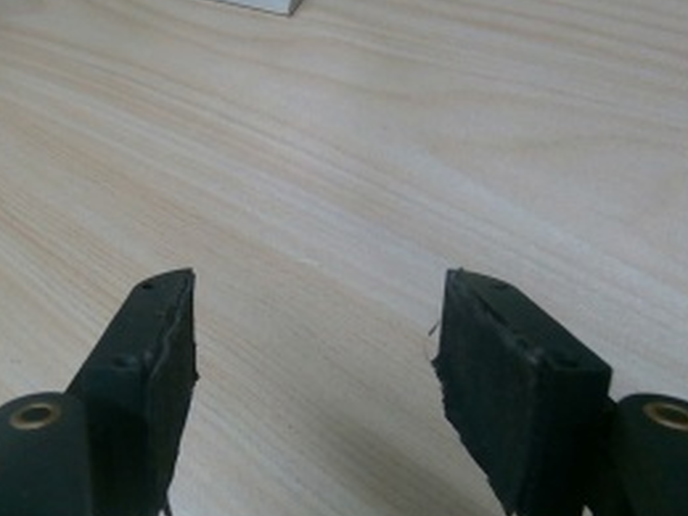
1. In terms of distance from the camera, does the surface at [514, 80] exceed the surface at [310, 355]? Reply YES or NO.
YES
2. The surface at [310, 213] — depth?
The surface at [310, 213] sits about 17.8 centimetres away.
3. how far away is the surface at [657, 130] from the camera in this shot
It's about 17.1 centimetres away.
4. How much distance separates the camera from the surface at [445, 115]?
Estimated at 18.6 centimetres.
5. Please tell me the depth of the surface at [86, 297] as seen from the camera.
17.7 centimetres.
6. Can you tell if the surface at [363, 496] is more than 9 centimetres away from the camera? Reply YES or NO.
YES
